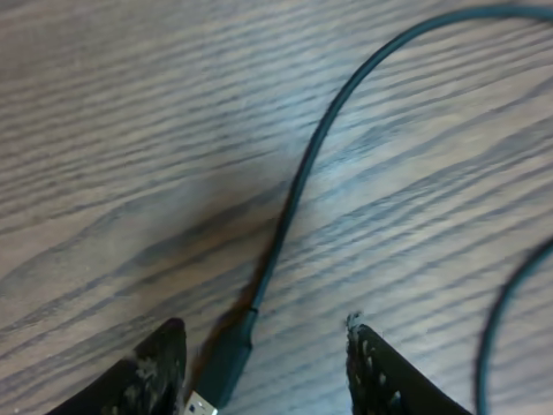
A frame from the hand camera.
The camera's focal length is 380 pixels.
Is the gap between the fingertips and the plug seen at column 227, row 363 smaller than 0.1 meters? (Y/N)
Y
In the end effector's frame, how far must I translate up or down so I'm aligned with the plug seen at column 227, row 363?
down by 0.039 meters
